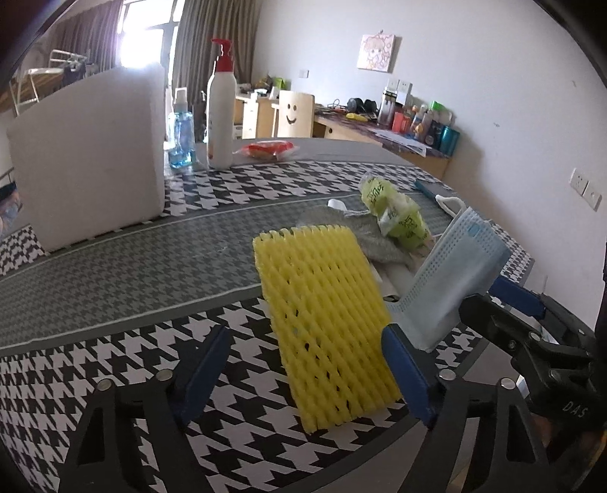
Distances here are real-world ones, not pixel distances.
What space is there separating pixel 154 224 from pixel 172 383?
188 mm

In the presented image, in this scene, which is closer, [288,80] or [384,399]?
[384,399]

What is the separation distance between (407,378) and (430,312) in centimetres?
6.1

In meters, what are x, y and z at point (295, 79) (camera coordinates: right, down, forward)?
(-0.101, -1.873, 1.831)

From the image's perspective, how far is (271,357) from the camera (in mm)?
127

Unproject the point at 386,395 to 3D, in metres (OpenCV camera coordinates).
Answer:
(0.042, 0.069, 0.103)

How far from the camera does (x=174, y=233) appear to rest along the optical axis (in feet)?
0.626

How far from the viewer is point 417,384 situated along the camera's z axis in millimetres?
68

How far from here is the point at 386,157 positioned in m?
0.512

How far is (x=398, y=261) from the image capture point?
175 mm

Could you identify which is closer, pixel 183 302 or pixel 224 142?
pixel 183 302

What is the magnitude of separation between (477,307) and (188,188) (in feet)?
1.010

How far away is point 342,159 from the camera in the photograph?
42.0 cm

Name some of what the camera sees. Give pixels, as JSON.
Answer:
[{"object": "houndstooth table", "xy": [114, 364]}, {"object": "yellow foam net", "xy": [326, 326]}]

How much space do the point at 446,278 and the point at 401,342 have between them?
0.162ft

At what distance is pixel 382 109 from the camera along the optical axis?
3.268 ft

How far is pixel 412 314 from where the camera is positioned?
0.136 meters

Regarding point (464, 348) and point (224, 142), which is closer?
point (464, 348)
